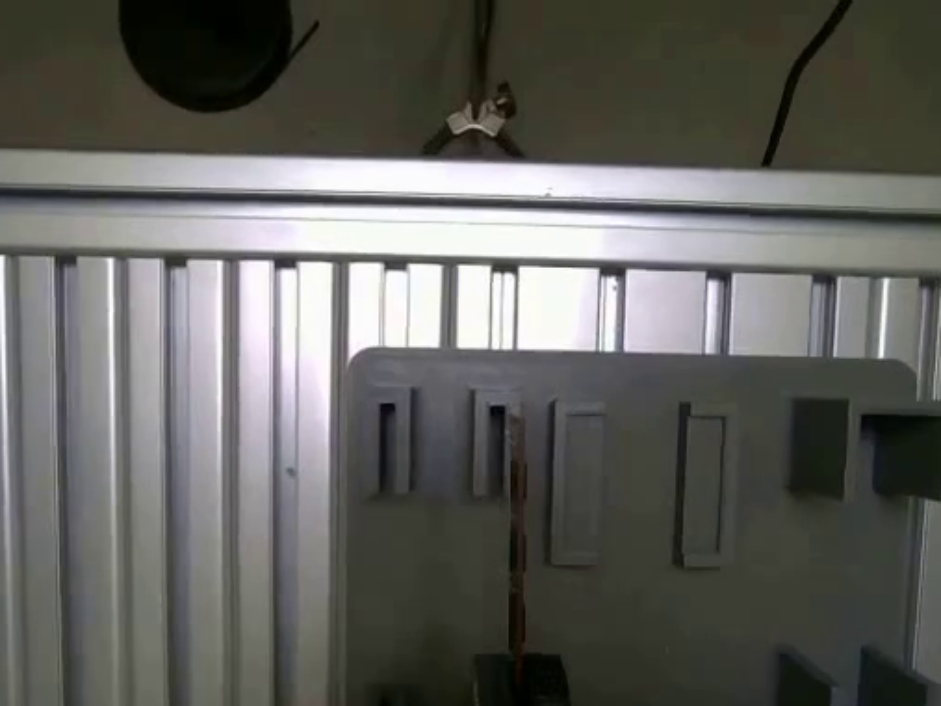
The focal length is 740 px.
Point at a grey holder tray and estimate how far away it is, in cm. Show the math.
Location: (709, 534)
Endpoints: (342, 515), (905, 570)
Span in the image = √((905 - 342)² + (570 - 515)²) = 566 px
True span ≈ 20.9 cm
Distance from the camera = focal length × true span / span in the image = 740 × 20.9 / 566 = 27.3 cm
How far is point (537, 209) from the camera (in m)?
0.266
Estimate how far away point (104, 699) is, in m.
0.275
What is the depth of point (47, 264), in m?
0.262
